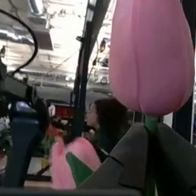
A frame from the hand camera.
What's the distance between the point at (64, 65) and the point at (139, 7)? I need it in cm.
Somewhere around 554.5 centimeters.
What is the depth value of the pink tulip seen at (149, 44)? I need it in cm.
Looks like 8.7 centimeters.
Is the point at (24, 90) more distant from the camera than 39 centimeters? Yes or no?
yes
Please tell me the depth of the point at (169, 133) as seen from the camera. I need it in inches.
About 3.6 inches from the camera.
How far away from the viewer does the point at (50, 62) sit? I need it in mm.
5593 millimeters from the camera.
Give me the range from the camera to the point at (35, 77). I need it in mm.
5644 millimeters or so.
